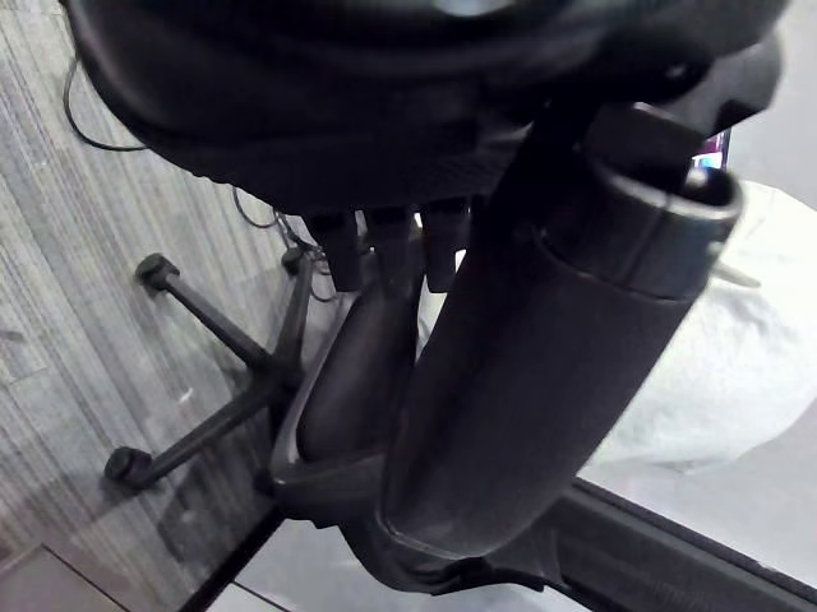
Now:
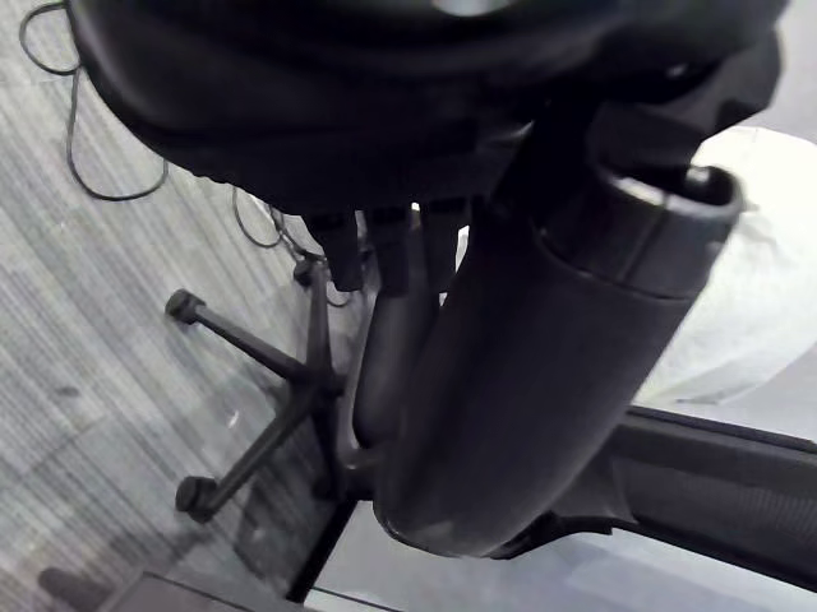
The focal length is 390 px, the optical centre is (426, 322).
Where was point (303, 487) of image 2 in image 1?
[245, 477]
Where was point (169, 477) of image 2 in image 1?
[103, 443]
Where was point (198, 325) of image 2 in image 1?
[167, 294]
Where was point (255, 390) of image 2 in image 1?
[215, 370]
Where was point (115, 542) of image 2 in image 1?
[31, 499]
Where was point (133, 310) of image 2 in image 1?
[100, 264]
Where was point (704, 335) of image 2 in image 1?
[672, 409]
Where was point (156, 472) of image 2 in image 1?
[90, 435]
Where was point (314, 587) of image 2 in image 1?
[234, 581]
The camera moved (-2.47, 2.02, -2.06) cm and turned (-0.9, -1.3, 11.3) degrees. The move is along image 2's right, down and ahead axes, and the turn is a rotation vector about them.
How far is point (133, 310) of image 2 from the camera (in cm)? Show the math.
Match in image 1: (100, 264)
Lens distortion: small
With the camera's turn undone = (100, 264) rotated by (0.9, 1.3, -11.3) degrees = (109, 322)
Parallax in x = 109 − 133 = -24 px
Pixels from centre = 109 − 426 = -317 px
Depth = (focal length × move right − pixels from centre × move ahead) ÷ parallax = (390 × (-2.47) − (-317) × (-2.06)) ÷ (-24) = (-963.3 − 653.02) ÷ (-24) = -1616.32 ÷ (-24) = 67.3 cm
